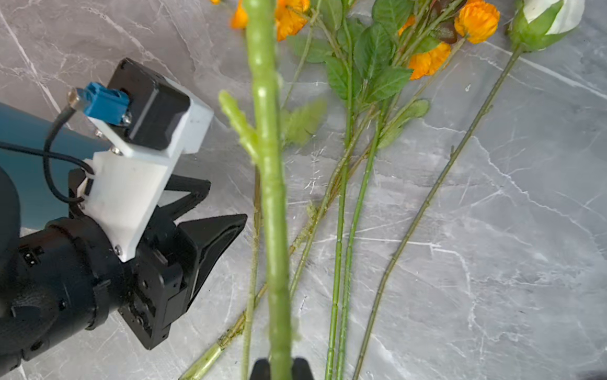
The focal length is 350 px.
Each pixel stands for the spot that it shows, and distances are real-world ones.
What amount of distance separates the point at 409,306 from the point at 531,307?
0.321 ft

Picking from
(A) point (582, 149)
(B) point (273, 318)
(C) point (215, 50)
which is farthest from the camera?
(C) point (215, 50)

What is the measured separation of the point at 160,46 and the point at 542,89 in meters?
0.418

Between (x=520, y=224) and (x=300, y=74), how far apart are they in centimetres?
25.2

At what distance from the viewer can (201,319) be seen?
0.348 m

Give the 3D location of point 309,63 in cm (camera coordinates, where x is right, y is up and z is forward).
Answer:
(0.5, 13.2, 38.6)

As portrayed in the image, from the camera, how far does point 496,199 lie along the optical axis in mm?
332

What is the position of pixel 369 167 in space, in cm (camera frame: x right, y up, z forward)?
(6.1, 2.1, 34.0)

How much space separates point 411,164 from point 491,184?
0.072 meters

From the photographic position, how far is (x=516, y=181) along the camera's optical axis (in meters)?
0.332

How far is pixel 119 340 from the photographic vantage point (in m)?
0.356

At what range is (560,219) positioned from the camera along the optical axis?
12.67 inches

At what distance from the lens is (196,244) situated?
0.704 ft

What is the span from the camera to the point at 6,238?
0.375ft

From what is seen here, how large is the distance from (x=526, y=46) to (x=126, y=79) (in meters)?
0.343

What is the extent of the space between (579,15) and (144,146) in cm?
37.9

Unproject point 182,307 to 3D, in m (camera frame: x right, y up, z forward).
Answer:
(-0.075, -0.067, 0.213)

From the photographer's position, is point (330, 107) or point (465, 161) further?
point (330, 107)

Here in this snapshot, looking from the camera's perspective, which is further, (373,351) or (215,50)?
(215,50)

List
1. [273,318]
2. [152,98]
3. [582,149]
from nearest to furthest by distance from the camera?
[273,318] → [152,98] → [582,149]

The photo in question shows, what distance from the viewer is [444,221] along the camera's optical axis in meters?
0.334

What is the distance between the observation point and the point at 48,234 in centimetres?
18.2
